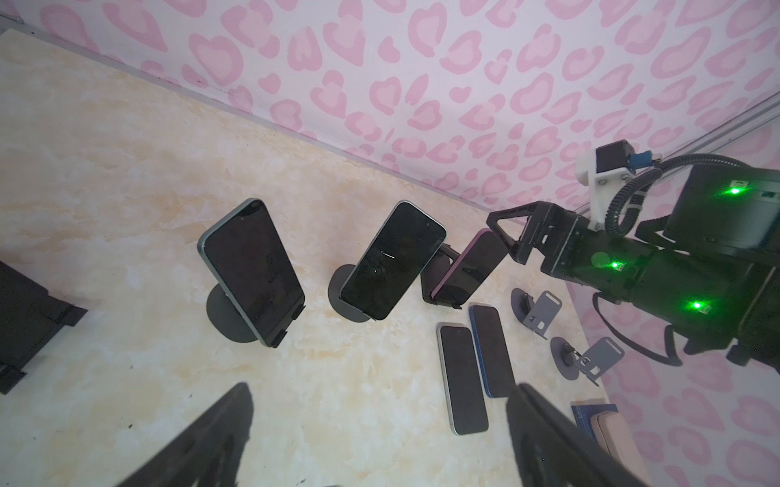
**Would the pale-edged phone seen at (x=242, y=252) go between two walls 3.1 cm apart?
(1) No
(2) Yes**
1

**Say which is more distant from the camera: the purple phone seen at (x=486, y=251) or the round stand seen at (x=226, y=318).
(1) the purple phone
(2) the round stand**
1

